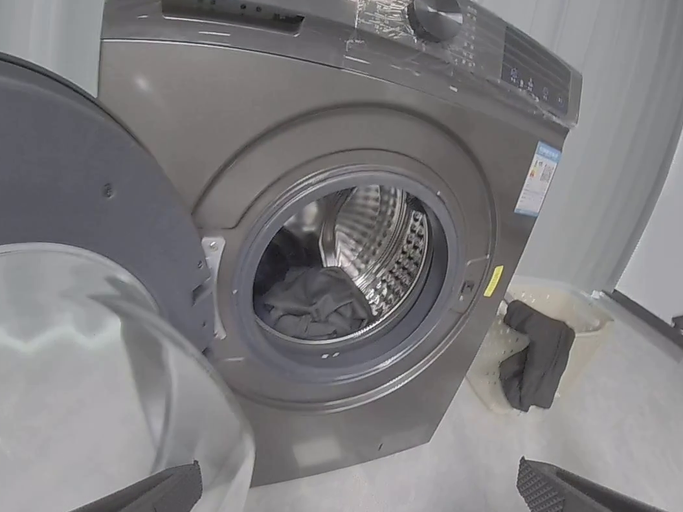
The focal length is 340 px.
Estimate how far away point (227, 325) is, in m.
0.397
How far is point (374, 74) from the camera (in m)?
0.294
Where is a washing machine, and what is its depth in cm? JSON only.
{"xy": [316, 93], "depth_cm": 28.8}
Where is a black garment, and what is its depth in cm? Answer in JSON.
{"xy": [531, 373], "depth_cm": 76.4}
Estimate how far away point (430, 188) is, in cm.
40.3
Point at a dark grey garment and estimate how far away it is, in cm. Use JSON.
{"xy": [316, 304], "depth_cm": 58.6}
